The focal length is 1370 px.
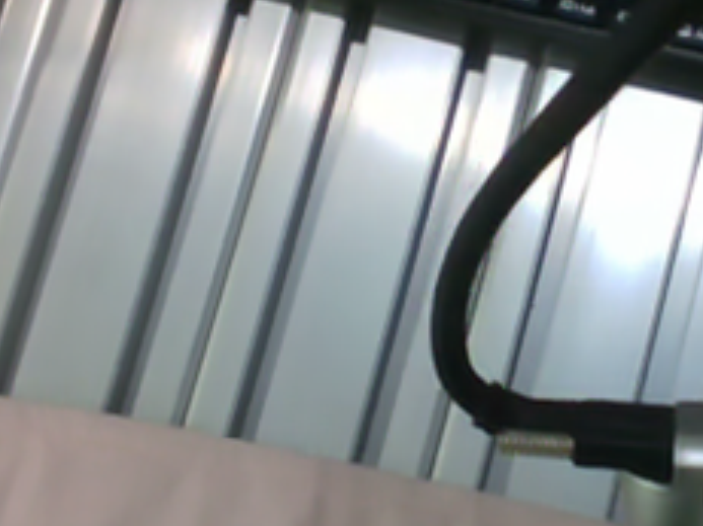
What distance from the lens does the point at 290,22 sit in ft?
1.468

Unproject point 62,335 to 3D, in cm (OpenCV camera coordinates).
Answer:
(-9.0, 2.3, 44.7)

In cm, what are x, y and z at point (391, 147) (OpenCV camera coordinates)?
(1.2, -3.6, 43.3)

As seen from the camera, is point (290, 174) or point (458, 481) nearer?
point (458, 481)

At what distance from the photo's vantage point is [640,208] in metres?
0.413

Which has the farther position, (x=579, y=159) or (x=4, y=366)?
(x=4, y=366)

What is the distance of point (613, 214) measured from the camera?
414 mm

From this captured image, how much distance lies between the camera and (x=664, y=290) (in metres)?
0.407

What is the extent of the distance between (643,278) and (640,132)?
4.5cm

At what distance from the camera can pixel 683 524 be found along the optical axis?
0.217 m

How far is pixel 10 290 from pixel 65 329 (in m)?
0.023

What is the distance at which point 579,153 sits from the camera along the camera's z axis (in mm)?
422

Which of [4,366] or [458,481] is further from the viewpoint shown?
[4,366]

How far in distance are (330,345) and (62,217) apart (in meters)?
0.099

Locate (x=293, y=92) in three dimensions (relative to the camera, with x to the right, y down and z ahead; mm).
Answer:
(-18, -54, 444)

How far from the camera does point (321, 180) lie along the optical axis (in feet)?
1.433

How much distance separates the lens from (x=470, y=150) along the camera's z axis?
0.426 metres

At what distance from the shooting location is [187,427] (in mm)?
432

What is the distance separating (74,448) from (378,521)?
97 mm

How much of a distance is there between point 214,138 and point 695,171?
0.153m

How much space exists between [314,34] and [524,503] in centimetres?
16.3
